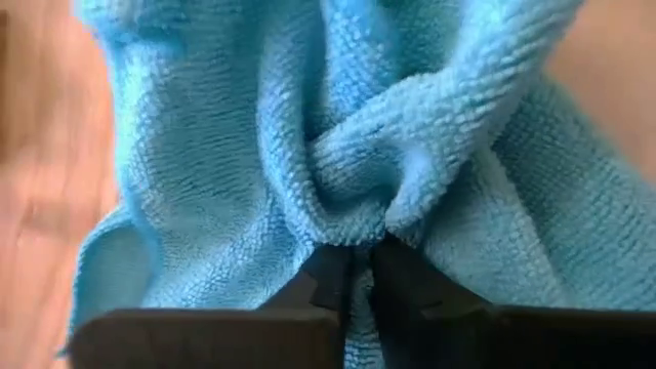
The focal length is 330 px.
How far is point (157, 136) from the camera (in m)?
0.089
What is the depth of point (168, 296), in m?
0.108
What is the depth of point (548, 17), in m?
0.064
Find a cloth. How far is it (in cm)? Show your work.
Pixel: (333, 121)
Opposite edges: (116, 164), (625, 164)
Size in pixels = 625 − 116 = 509 px
Real size ≈ 13.2 cm
Depth = focal length × real size / size in pixels = 330 × 13.2 / 509 = 8.6 cm
